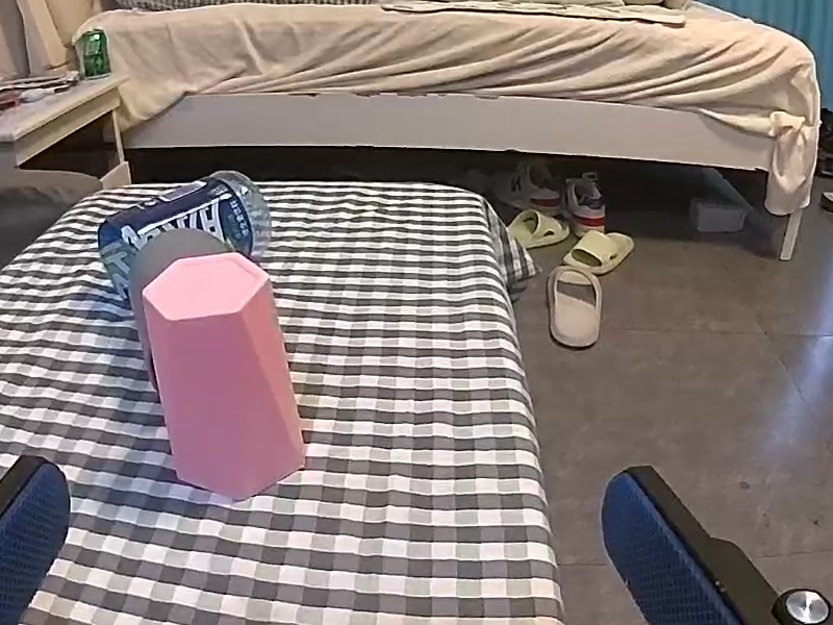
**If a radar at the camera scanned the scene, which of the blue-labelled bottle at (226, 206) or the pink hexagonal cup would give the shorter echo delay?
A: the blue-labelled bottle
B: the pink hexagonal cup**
B

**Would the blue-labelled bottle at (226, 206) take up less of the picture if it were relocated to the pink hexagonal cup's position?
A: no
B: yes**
A

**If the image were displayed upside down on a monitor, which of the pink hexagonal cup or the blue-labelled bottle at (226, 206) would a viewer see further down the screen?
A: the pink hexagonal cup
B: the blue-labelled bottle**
B

